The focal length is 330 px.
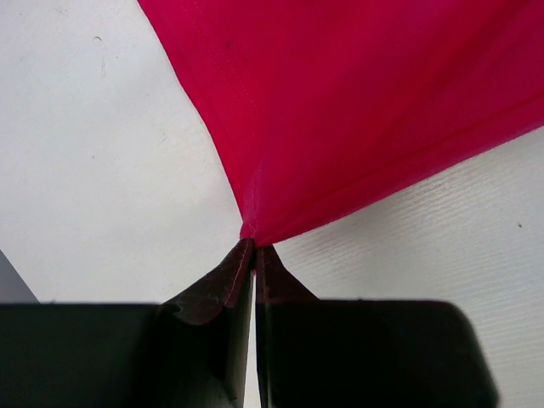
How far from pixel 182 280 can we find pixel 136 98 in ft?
0.406

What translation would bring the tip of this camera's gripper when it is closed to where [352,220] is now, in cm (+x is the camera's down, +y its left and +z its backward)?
(-1.1, -5.3, -3.8)

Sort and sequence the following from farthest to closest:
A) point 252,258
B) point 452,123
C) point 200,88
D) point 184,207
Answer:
point 184,207 → point 200,88 → point 452,123 → point 252,258

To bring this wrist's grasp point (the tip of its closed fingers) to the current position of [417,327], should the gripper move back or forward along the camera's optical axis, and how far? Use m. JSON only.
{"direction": "back", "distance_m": 0.115}

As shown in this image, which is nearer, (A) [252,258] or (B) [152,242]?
(A) [252,258]

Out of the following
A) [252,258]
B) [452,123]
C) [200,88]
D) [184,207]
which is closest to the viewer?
[252,258]

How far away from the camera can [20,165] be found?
24.2 centimetres

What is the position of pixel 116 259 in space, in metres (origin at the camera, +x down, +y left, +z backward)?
(0.037, 0.113, -0.246)

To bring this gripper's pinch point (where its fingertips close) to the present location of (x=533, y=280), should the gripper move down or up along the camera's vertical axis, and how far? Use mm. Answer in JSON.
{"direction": "down", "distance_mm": 20}

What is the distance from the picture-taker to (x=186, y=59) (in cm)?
18.4

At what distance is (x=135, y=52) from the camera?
189 millimetres

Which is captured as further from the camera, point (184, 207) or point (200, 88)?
point (184, 207)

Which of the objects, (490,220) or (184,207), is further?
(184,207)

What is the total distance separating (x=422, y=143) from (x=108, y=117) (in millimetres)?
185

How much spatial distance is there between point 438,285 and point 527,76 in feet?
0.362

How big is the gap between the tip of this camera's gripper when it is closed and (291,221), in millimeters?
33

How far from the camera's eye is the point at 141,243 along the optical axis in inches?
9.21

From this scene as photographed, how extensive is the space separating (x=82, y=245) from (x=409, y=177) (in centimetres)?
23.4

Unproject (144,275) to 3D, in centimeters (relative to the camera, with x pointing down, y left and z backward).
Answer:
(4.9, 9.1, -24.3)

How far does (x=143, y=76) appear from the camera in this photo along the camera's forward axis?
0.632ft

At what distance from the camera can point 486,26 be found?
142mm

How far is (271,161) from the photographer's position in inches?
7.29

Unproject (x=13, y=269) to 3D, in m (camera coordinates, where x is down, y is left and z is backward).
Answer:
(0.052, 0.221, -0.284)

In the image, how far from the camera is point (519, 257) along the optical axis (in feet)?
0.553

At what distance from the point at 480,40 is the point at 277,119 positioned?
99 mm

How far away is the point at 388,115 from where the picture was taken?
0.166m

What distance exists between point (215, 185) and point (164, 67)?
0.240ft
